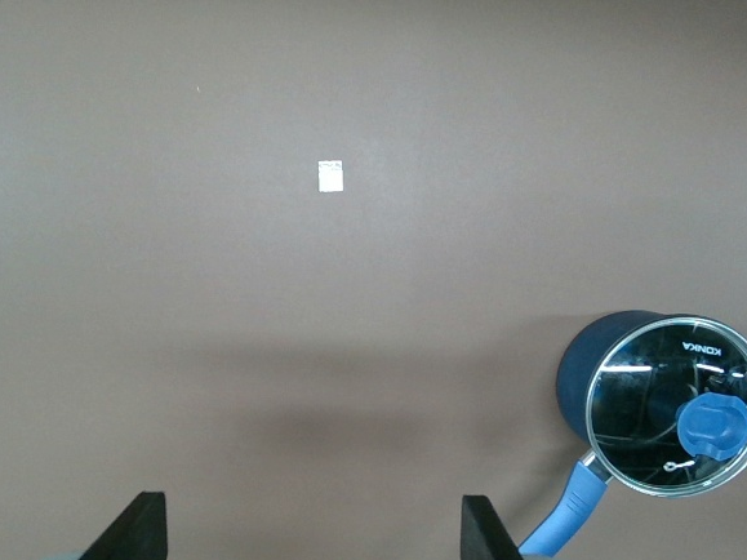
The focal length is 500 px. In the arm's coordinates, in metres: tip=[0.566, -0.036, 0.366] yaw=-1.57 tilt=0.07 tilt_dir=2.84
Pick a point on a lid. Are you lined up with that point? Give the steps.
Lid: pixel (671, 396)
Where the gripper would land: (344, 320)
Offset right in the image: about 0.307 m
Offset up in the image: about -0.065 m
Image right, in the arm's axes = (cos(yaw), sin(yaw)) = (cos(-1.57), sin(-1.57)) = (0.001, -1.000)
Image up, in the arm's axes = (-sin(yaw), cos(yaw)) = (1.000, 0.001)
Move = offset right * image right + offset up * image up = 0.307 * (0.001, -1.000) + (-0.065) * (1.000, 0.001) = (-0.065, -0.307) m
Goal = tip + move = (0.566, -0.036) + (-0.065, -0.307) = (0.501, -0.343) m
Length of the move = sqrt((-0.065)^2 + (-0.307)^2) = 0.314 m
Lined up (within 0.02 m)? 0.314 >= 0.02, so no
